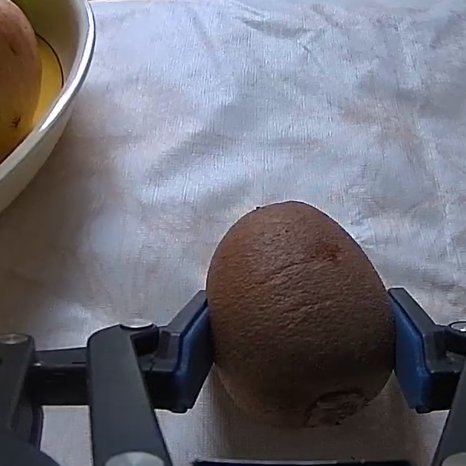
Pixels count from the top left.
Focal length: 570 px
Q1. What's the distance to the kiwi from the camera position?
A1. 12.4 centimetres

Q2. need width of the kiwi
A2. 4.2 centimetres

